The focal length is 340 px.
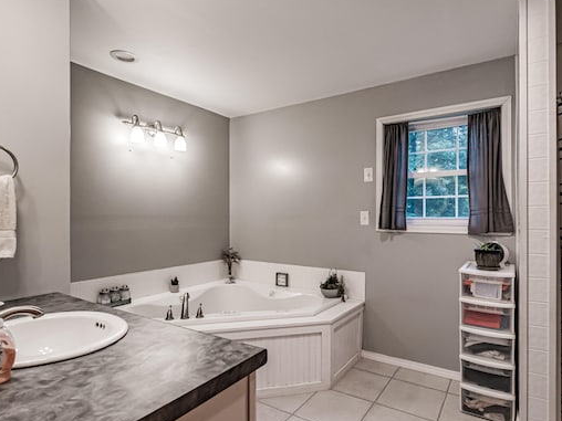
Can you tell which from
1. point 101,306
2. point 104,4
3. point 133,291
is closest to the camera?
point 101,306

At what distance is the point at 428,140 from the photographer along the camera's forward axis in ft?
9.38

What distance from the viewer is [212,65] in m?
2.73

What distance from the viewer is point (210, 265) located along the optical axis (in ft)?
12.5

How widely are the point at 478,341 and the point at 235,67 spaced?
8.86 ft

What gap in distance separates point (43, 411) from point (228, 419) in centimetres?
41

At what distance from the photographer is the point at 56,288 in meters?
1.69

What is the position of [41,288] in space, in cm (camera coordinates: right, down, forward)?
(-110, 36, 163)

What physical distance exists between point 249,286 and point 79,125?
2.12 meters

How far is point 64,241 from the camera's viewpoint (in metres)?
1.73

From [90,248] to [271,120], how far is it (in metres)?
2.13

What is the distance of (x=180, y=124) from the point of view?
11.5 feet

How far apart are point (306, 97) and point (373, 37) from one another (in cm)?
120

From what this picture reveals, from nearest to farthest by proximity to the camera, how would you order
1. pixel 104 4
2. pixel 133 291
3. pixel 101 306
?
pixel 101 306 < pixel 104 4 < pixel 133 291

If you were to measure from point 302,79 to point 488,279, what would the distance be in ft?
7.00

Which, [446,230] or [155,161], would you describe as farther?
[155,161]

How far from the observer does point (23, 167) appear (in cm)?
159

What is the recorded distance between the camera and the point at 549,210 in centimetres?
144

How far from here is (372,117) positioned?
9.93 ft

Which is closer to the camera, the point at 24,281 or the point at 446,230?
the point at 24,281

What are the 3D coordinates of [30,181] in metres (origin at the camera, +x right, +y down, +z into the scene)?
(-1.13, -0.13, 1.61)

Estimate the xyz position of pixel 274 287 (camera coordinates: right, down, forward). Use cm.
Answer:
(-5, 81, 354)

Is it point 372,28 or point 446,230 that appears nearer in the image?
point 372,28
